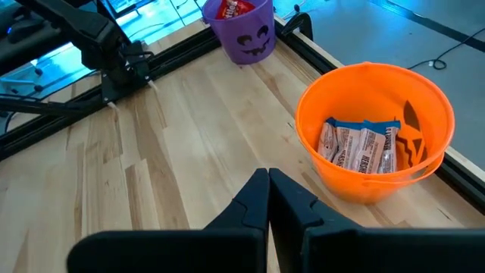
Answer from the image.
Suppose the picture is shown in a mirror. Does the orange bucket at 374,92 then appear on the left? Yes.
If this photo were cropped to just its right half, would most of the orange bucket at 374,92 survive the crop? Yes.
